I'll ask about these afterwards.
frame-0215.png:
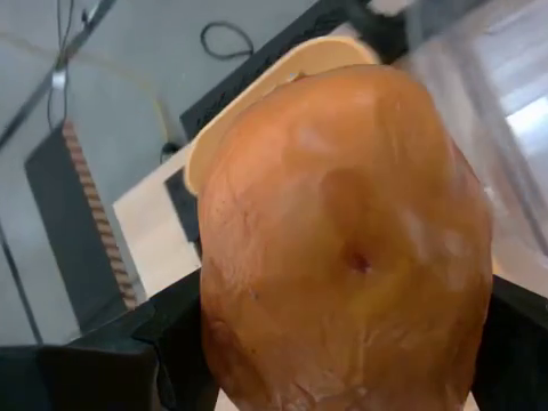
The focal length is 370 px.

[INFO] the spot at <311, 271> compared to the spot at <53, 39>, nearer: the spot at <311, 271>
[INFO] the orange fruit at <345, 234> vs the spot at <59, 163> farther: the spot at <59, 163>
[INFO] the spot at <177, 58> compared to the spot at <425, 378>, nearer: the spot at <425, 378>
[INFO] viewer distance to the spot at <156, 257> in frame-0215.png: 388 millimeters
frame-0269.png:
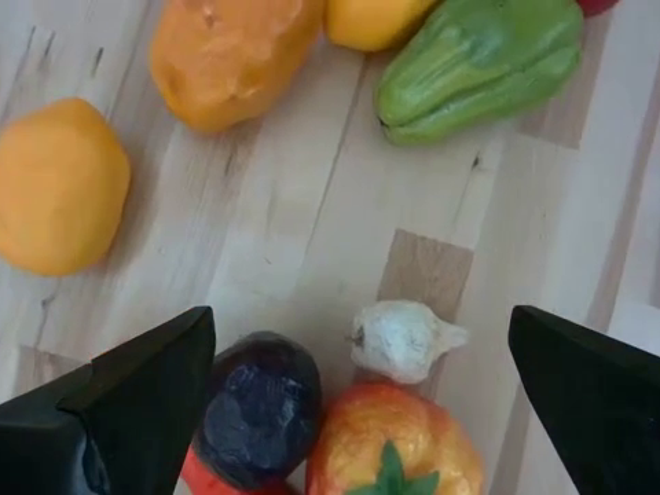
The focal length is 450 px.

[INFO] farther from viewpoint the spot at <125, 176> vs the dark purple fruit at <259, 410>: the spot at <125, 176>
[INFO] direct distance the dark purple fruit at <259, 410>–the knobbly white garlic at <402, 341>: 70 millimeters
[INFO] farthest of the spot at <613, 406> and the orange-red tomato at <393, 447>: the orange-red tomato at <393, 447>
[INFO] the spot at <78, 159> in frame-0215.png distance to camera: 1909 millimeters
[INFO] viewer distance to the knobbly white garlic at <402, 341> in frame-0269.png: 203 millimeters
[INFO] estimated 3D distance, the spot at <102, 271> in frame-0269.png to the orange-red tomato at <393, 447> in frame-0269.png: 169 millimeters
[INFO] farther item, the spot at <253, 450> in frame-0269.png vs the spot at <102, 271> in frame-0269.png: the spot at <102, 271> in frame-0269.png
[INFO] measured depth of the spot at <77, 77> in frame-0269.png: 236 millimeters
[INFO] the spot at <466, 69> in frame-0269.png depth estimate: 205 millimeters
